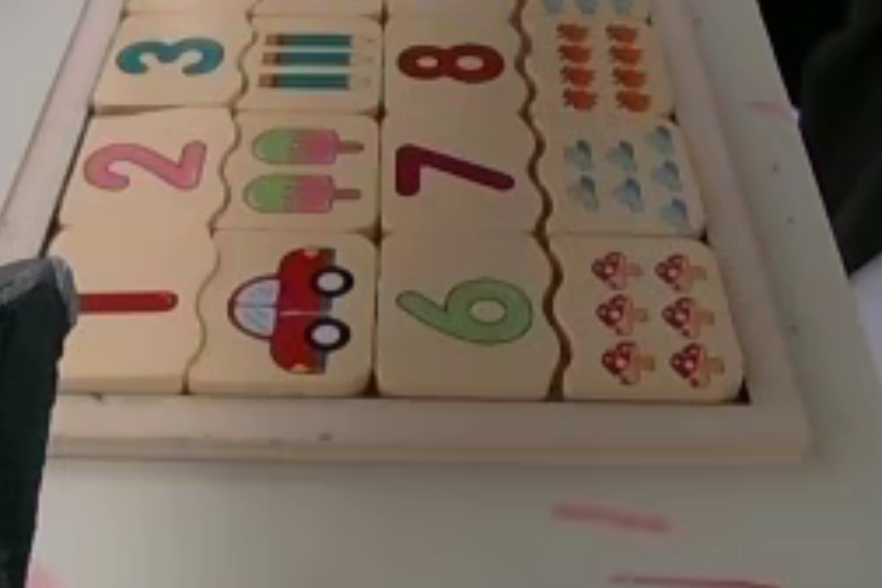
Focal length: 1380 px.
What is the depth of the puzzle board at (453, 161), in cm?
25.6
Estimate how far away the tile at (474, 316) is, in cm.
21.7
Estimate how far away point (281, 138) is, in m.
0.26
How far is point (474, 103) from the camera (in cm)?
26.7
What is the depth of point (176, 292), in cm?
22.2
